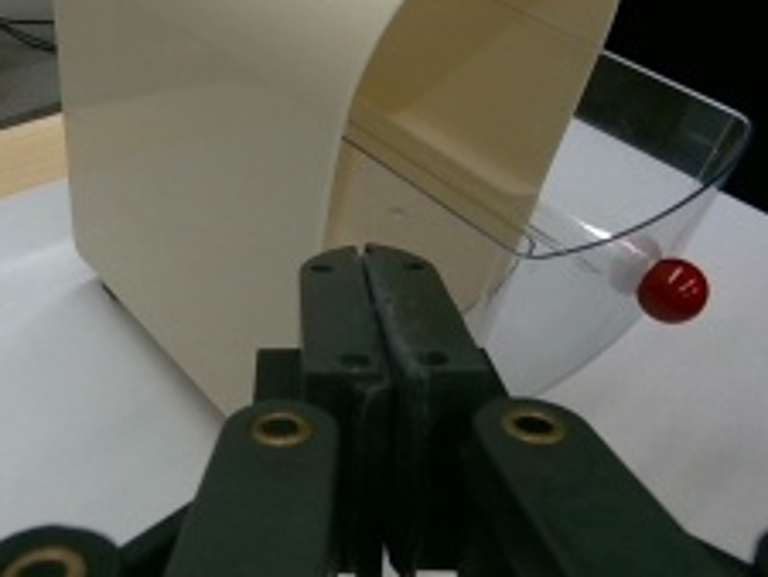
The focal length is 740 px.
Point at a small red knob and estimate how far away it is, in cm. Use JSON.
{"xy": [674, 281], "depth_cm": 19.1}
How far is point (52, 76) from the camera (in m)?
1.921
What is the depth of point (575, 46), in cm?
25.5
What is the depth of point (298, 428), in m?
0.073
